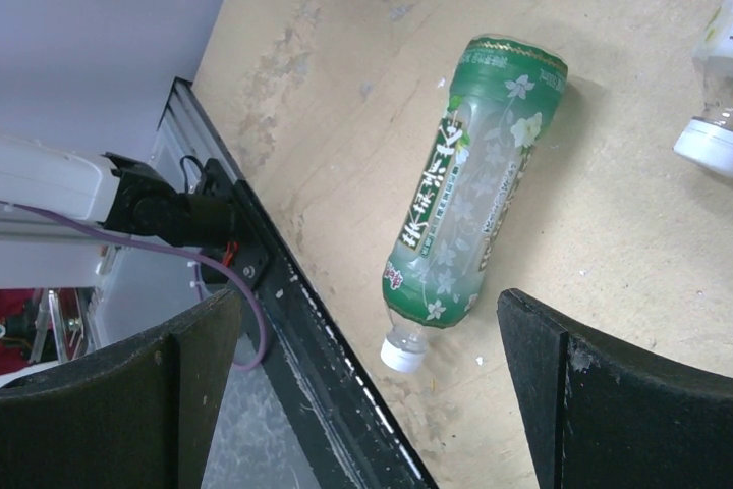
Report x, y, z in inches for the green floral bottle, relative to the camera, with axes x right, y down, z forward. (2.9, -3.7, 9.4)
